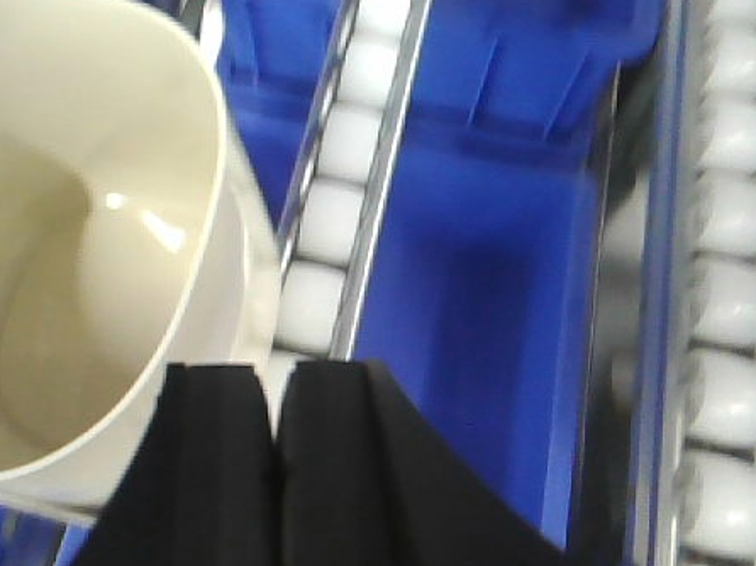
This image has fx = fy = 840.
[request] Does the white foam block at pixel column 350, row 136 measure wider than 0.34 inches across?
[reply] yes
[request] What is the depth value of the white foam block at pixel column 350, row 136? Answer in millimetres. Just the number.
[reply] 334
